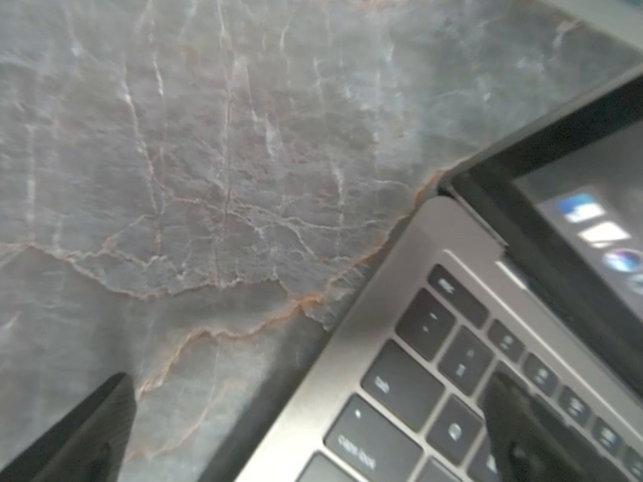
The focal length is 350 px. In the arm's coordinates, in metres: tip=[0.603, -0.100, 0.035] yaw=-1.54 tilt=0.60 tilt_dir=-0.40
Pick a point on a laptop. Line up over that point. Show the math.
Laptop: pixel (595, 271)
Where the gripper would land: (290, 368)
Error right in the picture ≈ 0.096 m
Error up in the picture ≈ 0.027 m
Picture right, in the arm's axes = (cos(yaw), sin(yaw)) = (cos(-1.54), sin(-1.54)) = (0.031, -1.000)
Picture up, in the arm's axes = (-sin(yaw), cos(yaw)) = (1.000, 0.031)
Move = error right × picture right + error up × picture up = 0.096 × (0.031, -1.000) + 0.027 × (1.000, 0.031) = (0.030, -0.095) m
New position = tip + move = (0.603, -0.100) + (0.030, -0.095) = (0.633, -0.195) m
Length of the move = √(0.030² + (-0.095)²) = 0.100 m
Lined up before the move (within 0.02 m)? 0.100 ≥ 0.02, so no
